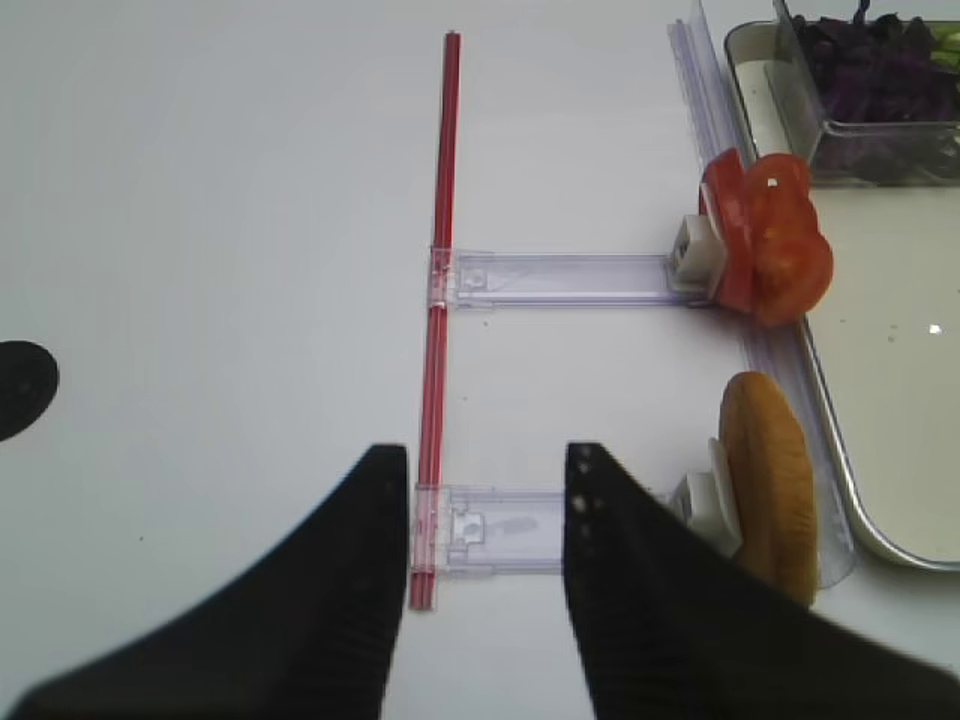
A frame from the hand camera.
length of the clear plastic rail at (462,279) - 13.3cm
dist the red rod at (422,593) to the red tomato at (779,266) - 22.7cm
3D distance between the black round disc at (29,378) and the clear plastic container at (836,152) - 45.8cm
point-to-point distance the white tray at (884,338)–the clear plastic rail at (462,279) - 22.4cm
